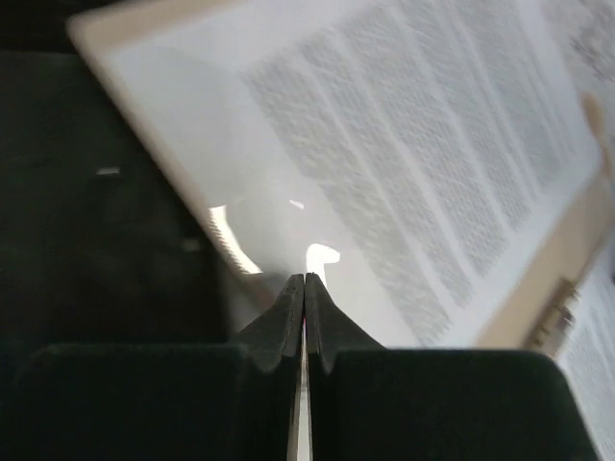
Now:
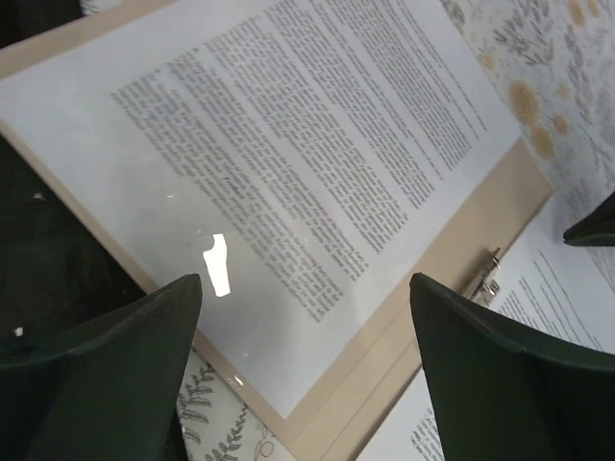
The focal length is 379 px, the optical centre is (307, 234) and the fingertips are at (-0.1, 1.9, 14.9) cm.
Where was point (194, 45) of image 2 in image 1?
[326, 26]
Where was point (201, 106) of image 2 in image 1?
[330, 98]
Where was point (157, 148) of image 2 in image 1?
[283, 143]
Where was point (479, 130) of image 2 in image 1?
[568, 152]
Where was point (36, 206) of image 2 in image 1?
[107, 186]
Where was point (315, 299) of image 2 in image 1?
[426, 326]
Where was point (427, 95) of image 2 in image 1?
[528, 110]
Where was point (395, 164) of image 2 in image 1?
[500, 182]
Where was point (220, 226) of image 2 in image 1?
[342, 238]
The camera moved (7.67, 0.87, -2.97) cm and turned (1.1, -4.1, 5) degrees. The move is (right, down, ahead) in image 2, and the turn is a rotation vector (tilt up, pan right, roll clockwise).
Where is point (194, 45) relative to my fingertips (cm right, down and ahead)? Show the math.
Match in image 1: (326, 26)
Lens distortion: small
Without the rotation = (326, 26) rotated by (-1.1, 4.1, -5) degrees = (335, 32)
Parallax in x = 335 - 194 = 141 px
Pixels from centre = 335 - 307 = 28 px
Depth = (focal length · move right - pixels from centre · move ahead) / parallax = (379 · 7.67 - 28 · (-2.97)) / 141 = (2906.93 - (-83.16)) / 141 = 2990.09 / 141 = 21.2 cm
Right of the camera ≈ -6.4 cm
Down from the camera ≈ -10.7 cm
Offset = (right, down, depth) - fingertips = (-6.4, -10.7, 21.2) - (-0.1, 1.9, 14.9) = (-6.3, -12.6, 6.3) cm
Between the fingers? no
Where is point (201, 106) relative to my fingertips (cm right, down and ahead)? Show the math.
Match in image 1: (330, 98)
Lens distortion: small
Without the rotation = (330, 98) rotated by (-1.1, 4.1, -5) degrees = (345, 103)
Parallax in x = 345 - 201 = 144 px
Pixels from centre = 345 - 307 = 38 px
Depth = (focal length · move right - pixels from centre · move ahead) / parallax = (379 · 7.67 - 38 · (-2.97)) / 144 = (2906.93 - (-112.86)) / 144 = 3019.79 / 144 = 21.0 cm
Right of the camera ≈ -6.0 cm
Down from the camera ≈ -7.2 cm
Offset = (right, down, depth) - fingertips = (-6.0, -7.2, 21.0) - (-0.1, 1.9, 14.9) = (-5.9, -9.1, 6.1) cm
Between the fingers? no
